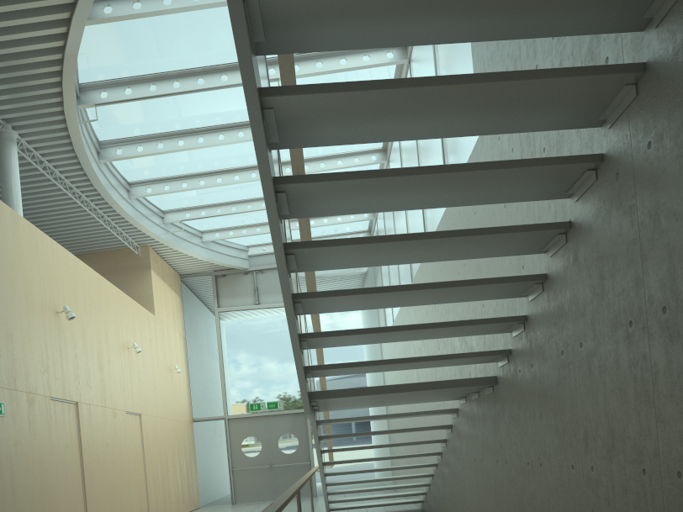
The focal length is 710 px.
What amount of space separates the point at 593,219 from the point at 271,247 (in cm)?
1486

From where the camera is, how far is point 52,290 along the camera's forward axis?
9.31 metres

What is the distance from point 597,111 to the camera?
11.0 feet

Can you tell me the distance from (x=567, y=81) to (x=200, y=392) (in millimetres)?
15307

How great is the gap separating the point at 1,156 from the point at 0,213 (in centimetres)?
119

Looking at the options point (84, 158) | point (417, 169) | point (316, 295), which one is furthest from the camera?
point (84, 158)

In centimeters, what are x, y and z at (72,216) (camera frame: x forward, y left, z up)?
(1284, 454, 60)

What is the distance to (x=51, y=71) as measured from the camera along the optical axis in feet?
27.9

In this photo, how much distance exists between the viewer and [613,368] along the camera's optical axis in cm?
331

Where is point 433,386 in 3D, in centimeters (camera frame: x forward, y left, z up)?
(562, -73, -102)

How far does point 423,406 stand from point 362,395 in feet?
15.8

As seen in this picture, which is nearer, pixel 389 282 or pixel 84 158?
pixel 84 158

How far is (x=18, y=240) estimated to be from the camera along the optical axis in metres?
8.53

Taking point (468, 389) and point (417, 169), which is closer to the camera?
point (417, 169)

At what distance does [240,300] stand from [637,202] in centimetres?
1529

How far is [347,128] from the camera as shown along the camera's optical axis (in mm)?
3309

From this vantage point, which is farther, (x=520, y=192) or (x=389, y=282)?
(x=389, y=282)

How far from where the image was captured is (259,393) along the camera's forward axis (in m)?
17.2

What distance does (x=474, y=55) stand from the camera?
19.9 ft

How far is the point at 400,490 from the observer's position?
14.6 m

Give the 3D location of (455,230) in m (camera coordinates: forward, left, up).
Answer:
(3.88, -0.60, 0.12)

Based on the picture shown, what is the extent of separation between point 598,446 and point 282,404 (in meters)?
14.1

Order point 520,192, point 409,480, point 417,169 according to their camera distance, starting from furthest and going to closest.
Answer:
point 409,480 > point 520,192 > point 417,169
